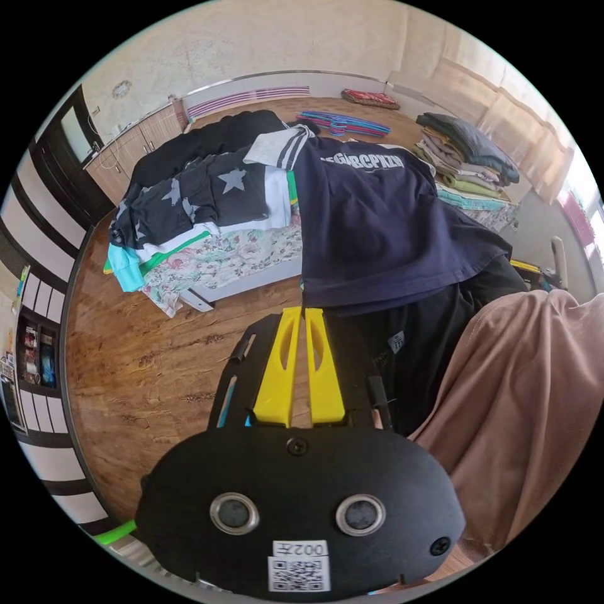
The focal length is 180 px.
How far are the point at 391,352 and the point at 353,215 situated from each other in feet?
0.844

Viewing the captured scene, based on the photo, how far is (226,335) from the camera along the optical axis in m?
0.836

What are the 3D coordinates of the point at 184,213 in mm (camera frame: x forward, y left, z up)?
(323, 279, 215)

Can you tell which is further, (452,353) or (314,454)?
(452,353)

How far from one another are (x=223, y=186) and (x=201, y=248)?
18.4 cm

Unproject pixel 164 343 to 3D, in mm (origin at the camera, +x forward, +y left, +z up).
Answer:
(813, 802, -214)

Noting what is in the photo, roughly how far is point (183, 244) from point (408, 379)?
1.801 feet

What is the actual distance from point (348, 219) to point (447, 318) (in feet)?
0.768

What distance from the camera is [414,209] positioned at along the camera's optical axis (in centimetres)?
37.0

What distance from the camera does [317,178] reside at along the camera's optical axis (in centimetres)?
33.6

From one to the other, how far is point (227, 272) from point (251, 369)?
583mm

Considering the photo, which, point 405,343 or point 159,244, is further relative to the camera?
point 159,244

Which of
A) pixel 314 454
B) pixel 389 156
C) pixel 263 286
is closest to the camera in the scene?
pixel 314 454

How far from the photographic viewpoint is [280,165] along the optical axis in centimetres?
32.5

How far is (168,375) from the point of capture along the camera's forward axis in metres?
0.754

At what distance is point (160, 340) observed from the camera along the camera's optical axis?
81.9cm

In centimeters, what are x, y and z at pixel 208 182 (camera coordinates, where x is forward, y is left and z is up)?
(31.4, 22.2, 28.4)

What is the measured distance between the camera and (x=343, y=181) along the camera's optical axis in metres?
0.345

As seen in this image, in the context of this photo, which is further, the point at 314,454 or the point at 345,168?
the point at 345,168

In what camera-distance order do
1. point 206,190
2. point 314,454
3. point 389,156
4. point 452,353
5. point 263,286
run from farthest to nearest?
point 263,286 > point 389,156 > point 206,190 > point 452,353 > point 314,454

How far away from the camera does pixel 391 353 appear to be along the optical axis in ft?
0.635

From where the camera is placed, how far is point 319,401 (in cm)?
6.5

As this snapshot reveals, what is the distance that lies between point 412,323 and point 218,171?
50.0 cm
